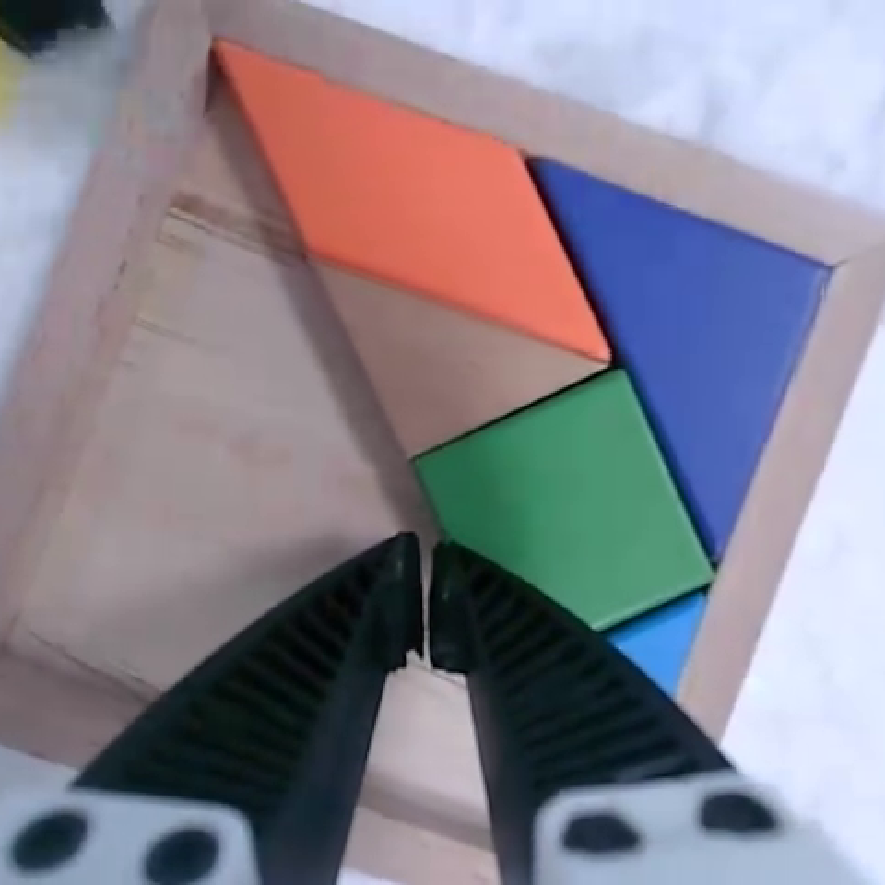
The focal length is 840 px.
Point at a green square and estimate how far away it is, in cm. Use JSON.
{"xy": [570, 487], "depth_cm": 12.7}
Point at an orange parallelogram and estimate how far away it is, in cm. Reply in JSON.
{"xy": [406, 194], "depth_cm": 12.7}
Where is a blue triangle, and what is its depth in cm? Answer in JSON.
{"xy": [690, 314], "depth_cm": 12.6}
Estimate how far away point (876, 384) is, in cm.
13.5
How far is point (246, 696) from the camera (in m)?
0.094
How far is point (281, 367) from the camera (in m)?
0.134
